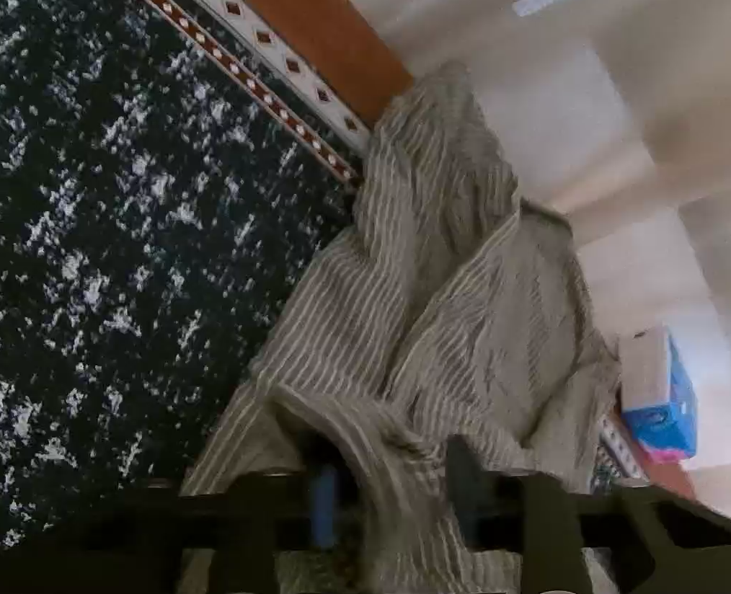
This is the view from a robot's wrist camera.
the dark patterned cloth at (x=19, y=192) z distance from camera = 0.143 meters
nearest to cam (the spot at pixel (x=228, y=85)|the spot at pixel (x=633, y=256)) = The spot at pixel (x=228, y=85)
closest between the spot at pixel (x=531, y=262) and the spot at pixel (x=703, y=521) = The spot at pixel (x=703, y=521)
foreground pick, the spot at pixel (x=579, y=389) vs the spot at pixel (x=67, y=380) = The spot at pixel (x=67, y=380)
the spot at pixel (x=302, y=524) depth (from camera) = 0.084 meters
